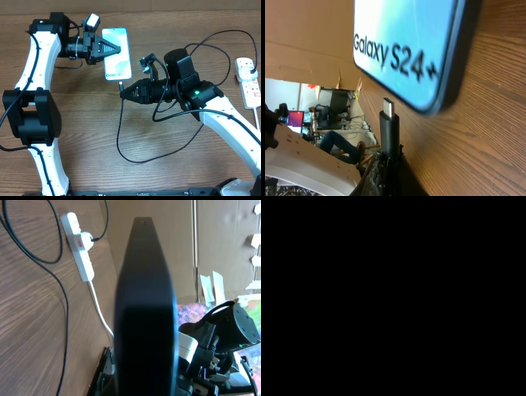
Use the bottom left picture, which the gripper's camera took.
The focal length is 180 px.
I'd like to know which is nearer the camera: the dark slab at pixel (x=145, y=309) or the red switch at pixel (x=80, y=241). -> The dark slab.
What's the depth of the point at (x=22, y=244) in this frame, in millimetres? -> 364 millimetres.
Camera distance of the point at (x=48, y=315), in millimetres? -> 417 millimetres.
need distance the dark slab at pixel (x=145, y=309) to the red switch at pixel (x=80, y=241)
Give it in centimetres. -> 51.8 centimetres.
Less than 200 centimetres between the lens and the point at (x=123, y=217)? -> Yes.
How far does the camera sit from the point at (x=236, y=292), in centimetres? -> 95.1 centimetres.
